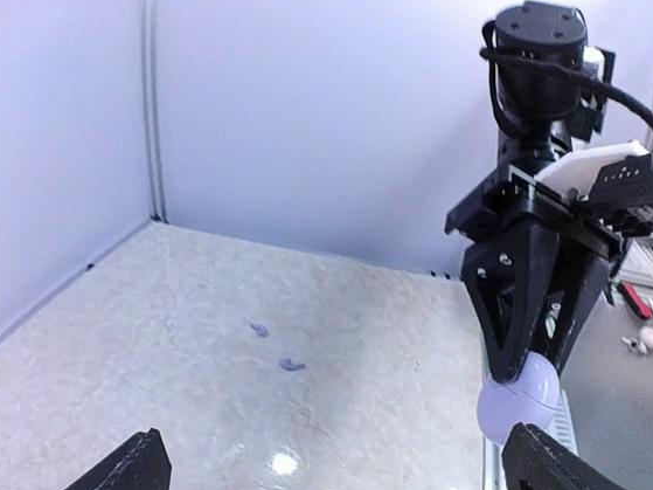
Question: Which one is more distant from the lens: the spot at column 120, row 394 or the spot at column 160, row 158?
Answer: the spot at column 160, row 158

Question: Farther one, the spot at column 506, row 56 or the spot at column 445, row 181?
Answer: the spot at column 445, row 181

Question: At what distance from the camera does the spot at column 160, row 315 appear?
Answer: about 24.0 inches

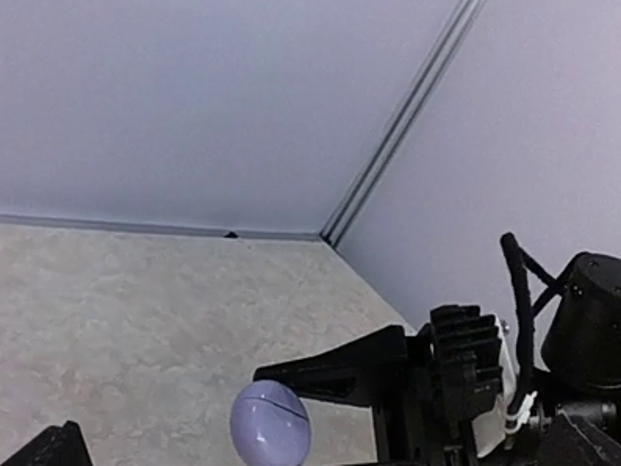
Question: Which one is more distant from the lens: the spot at column 463, row 438 or the spot at column 527, row 172?
Answer: the spot at column 527, row 172

Question: Farther one, the spot at column 531, row 146 or the spot at column 191, row 349?
Answer: the spot at column 531, row 146

Question: At what distance from the camera does the spot at column 91, row 433 appear?
Answer: about 15.4 inches

